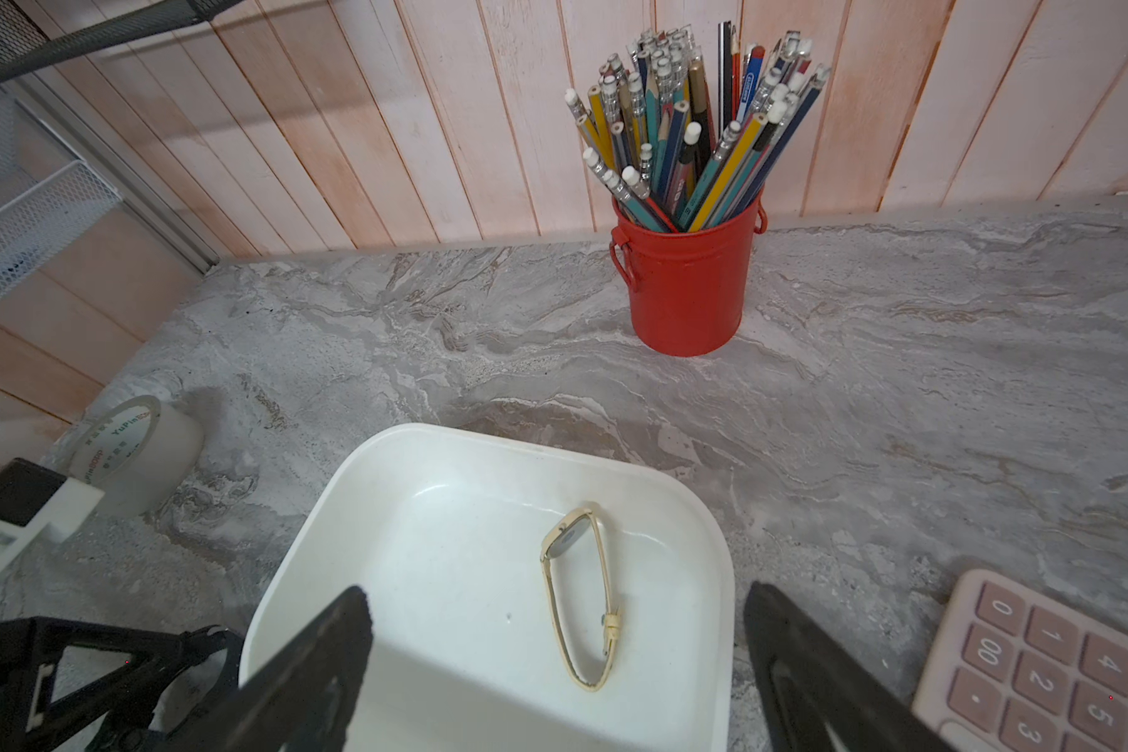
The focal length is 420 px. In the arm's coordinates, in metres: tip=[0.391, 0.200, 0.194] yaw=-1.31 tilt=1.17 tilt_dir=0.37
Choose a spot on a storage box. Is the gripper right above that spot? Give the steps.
Storage box: at (442, 449)
Going straight down, the gripper lands at: (646, 688)
Offset right in the image ≈ -0.122 m
Offset up in the image ≈ 0.127 m
Image right, in the arm's axes = (cos(yaw), sin(yaw)) = (cos(-1.31), sin(-1.31)) = (0.258, -0.966)
Image up, in the arm's axes = (-sin(yaw), cos(yaw)) = (0.966, 0.258)
Move = offset right × image right + offset up × image up = -0.122 × (0.258, -0.966) + 0.127 × (0.966, 0.258) = (0.091, 0.151) m
Target = tip + move = (0.391, 0.200) + (0.091, 0.151) = (0.482, 0.351) m
Distance to move = √(0.091² + 0.151²) = 0.176 m
Lined up (within 0.02 m)? 0.176 ≥ 0.02, so no
